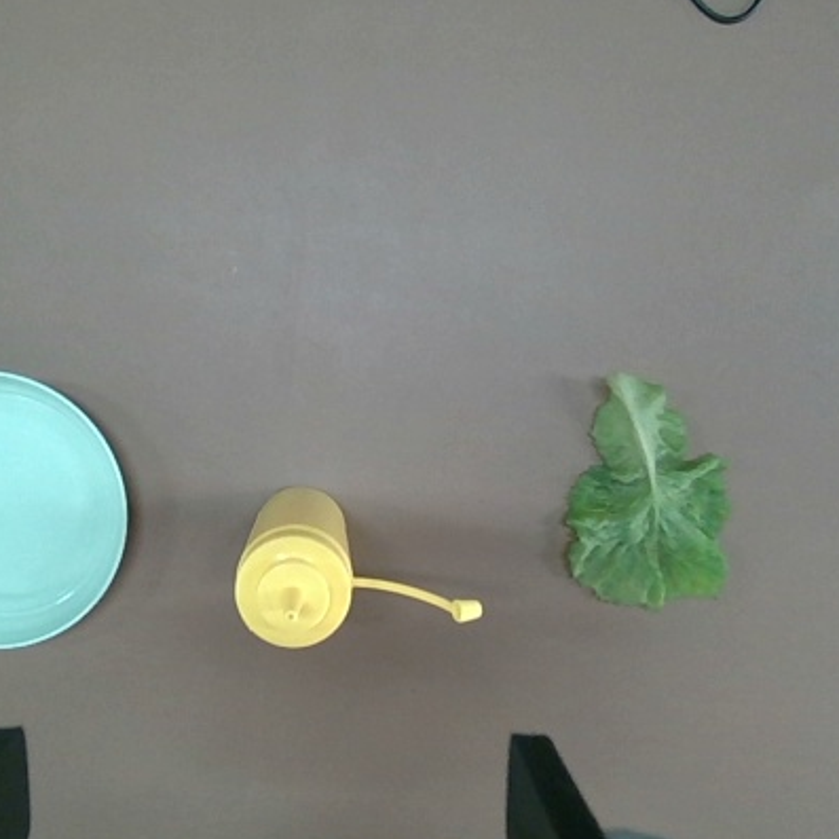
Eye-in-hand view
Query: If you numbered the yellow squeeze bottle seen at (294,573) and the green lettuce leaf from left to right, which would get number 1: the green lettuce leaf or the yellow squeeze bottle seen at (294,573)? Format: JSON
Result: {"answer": "the yellow squeeze bottle"}
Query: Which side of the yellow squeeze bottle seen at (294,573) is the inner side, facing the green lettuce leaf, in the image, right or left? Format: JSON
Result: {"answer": "right"}
